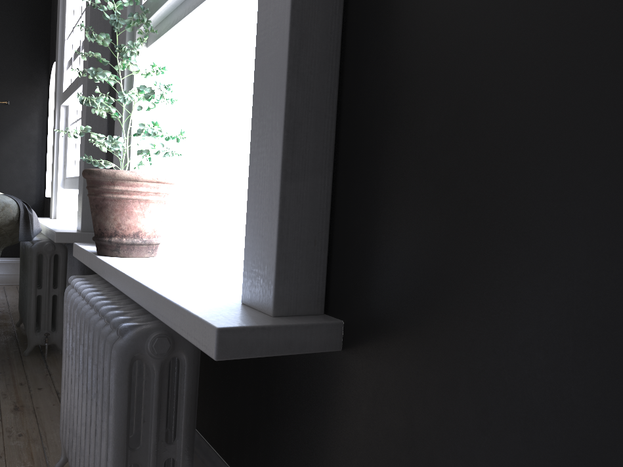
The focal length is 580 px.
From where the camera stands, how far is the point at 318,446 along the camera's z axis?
1.36 metres

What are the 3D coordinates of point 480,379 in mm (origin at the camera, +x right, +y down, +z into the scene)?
(272, 235, 934)

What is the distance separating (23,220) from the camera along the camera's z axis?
3.53 meters

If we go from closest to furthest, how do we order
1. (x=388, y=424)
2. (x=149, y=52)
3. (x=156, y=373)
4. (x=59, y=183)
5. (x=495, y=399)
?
1. (x=495, y=399)
2. (x=388, y=424)
3. (x=156, y=373)
4. (x=149, y=52)
5. (x=59, y=183)

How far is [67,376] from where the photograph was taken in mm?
2235

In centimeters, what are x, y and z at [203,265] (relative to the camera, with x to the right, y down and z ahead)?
(-41, 12, 222)

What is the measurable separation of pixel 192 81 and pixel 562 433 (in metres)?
2.49

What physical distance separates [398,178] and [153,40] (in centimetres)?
182

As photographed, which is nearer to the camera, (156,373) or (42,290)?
(156,373)

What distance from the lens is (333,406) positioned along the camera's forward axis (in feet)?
4.31

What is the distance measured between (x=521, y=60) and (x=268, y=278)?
0.69 metres

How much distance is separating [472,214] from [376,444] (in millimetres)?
520

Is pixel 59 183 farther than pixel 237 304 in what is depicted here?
Yes

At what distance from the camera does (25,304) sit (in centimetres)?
418

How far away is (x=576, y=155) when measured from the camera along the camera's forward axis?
31.4 inches

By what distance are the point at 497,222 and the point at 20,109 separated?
7.23 meters

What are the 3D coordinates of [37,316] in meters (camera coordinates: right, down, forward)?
(-2.07, 0.63, 4.38)

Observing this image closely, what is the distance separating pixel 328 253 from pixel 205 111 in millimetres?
1787

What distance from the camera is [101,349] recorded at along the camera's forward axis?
169cm

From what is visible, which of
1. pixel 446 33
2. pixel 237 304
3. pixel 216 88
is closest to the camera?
pixel 446 33

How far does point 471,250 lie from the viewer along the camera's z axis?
96cm

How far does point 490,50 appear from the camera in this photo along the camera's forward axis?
0.94 meters

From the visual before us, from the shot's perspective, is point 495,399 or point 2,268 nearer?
point 495,399
